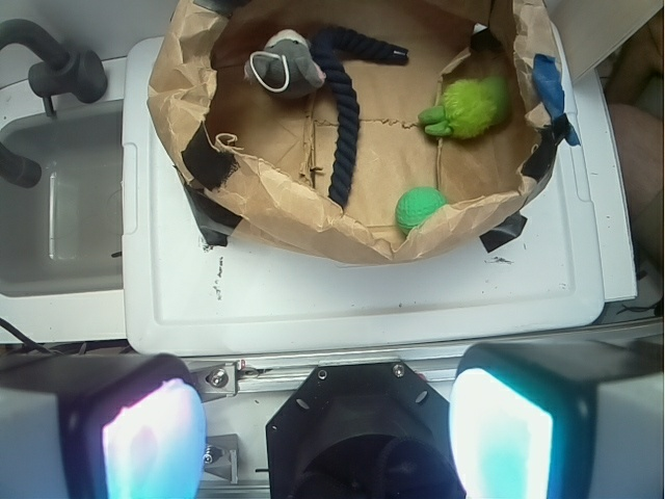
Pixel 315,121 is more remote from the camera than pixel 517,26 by 97 mm.
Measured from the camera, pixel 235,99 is 294 mm away.
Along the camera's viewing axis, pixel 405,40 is 294 mm out.
